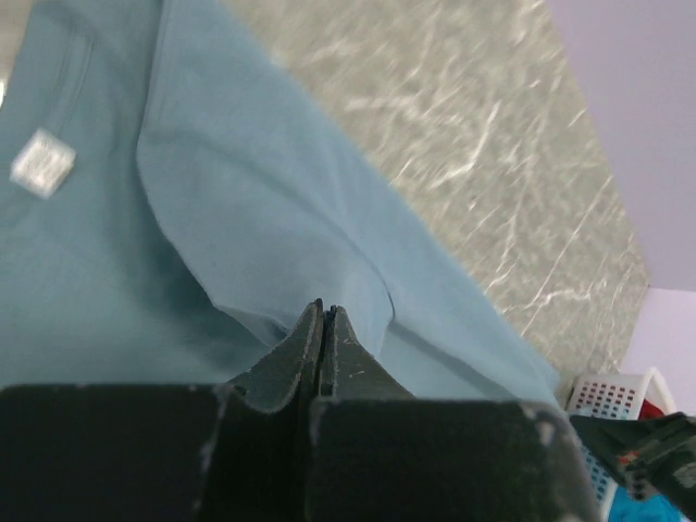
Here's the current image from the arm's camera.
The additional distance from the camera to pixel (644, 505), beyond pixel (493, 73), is 9.3 centimeters.
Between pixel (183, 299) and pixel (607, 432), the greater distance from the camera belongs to pixel (607, 432).
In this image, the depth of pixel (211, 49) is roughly 27.5 centimeters.
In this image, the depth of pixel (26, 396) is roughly 3.4 centimeters.
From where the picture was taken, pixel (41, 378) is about 23.9 centimeters away.
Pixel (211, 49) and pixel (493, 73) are 33.4 centimeters apart.
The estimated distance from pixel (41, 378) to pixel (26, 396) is 25.9 centimeters.
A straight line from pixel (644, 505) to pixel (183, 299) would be 66.2 centimeters long.
